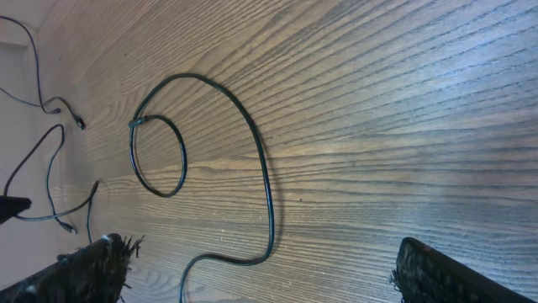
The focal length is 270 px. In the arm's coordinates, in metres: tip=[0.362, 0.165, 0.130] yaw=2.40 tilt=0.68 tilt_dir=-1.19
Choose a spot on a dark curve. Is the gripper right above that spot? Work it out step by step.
Dark curve: at (139, 120)
Going straight down, the gripper lands at: (376, 174)
Offset right in the image ≈ -0.337 m
Offset up in the image ≈ 0.029 m
Image right, in the arm's axes = (cos(yaw), sin(yaw)) = (cos(2.40), sin(2.40)) = (-0.737, 0.675)
Image up, in the arm's axes = (-sin(yaw), cos(yaw)) = (-0.675, -0.737)
Move = offset right × image right + offset up × image up = -0.337 × (-0.737, 0.675) + 0.029 × (-0.675, -0.737) = (0.229, -0.249) m
Target = tip + move = (0.362, 0.165) + (0.229, -0.249) = (0.591, -0.084) m
Length of the move = √(0.229² + (-0.249)²) = 0.338 m
Lined up (within 0.02 m)? 0.338 ≥ 0.02, so no
